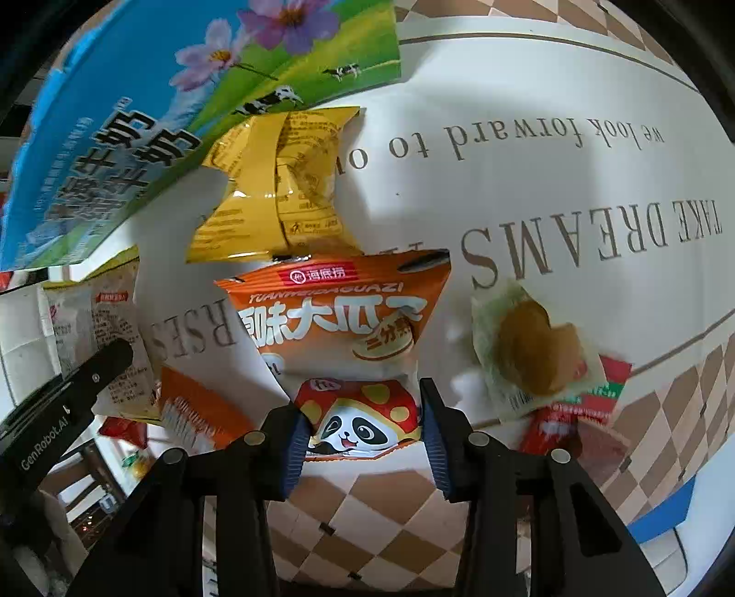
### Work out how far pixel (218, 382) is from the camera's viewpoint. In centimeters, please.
Approx. 15.3 cm

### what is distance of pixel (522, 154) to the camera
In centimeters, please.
Approx. 10.3 cm

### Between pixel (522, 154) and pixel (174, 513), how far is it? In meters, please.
Approx. 0.180 m

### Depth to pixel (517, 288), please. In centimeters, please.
Approx. 11.4 cm

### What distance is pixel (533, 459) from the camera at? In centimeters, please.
Approx. 6.5 cm

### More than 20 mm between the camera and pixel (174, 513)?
Yes

